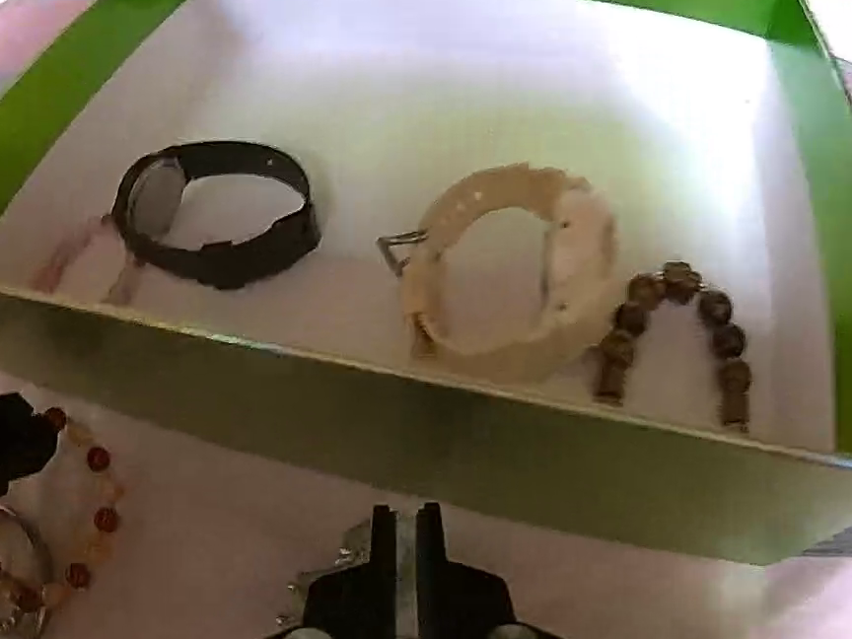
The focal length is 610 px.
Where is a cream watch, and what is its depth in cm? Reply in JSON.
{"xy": [579, 241], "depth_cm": 14.2}
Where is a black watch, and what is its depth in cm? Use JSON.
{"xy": [152, 187], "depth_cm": 19.6}
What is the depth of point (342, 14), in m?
0.24
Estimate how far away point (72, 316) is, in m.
0.11
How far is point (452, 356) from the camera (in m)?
0.15
